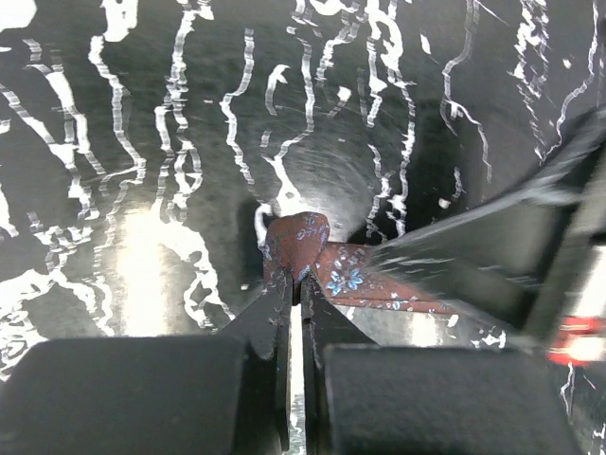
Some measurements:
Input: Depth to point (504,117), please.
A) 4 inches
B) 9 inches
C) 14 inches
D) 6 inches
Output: B) 9 inches
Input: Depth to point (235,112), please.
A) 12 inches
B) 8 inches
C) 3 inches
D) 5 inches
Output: B) 8 inches
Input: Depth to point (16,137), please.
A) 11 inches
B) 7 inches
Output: B) 7 inches
